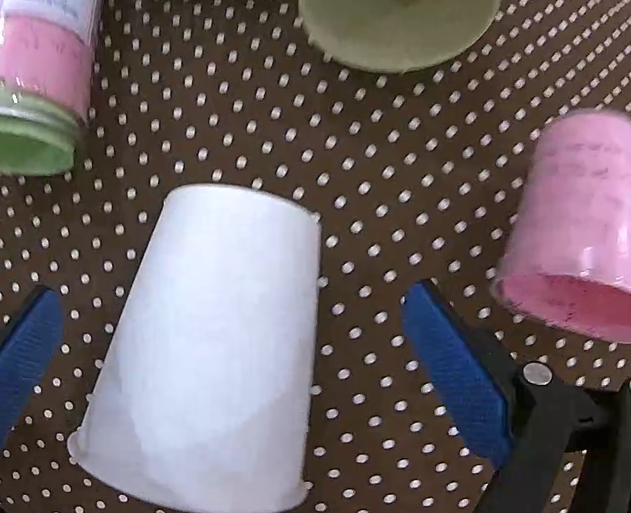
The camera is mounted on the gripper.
Judging by depth only, is the pink-labelled jar at [22, 43] nearer to the viewer than the dotted brown tablecloth at [370, 154]? True or false? Answer: True
Which one's nearer, the small pink cup at [586, 224] or the spot at [2, 424]? Answer: spot at [2, 424]
What's farther from the viewpoint: the spot at [231, 280] or the spot at [538, 53]? Answer: spot at [538, 53]
The spot at [51, 330] or the spot at [380, 231], farther from camera? Answer: spot at [380, 231]
Next: the white paper cup at [217, 356] or the spot at [385, 102], which is closer to the camera? Answer: white paper cup at [217, 356]
If I'm looking through this camera, how far away is the spot at [462, 366], in mm? Roughly is fine. Just the number. Answer: 91
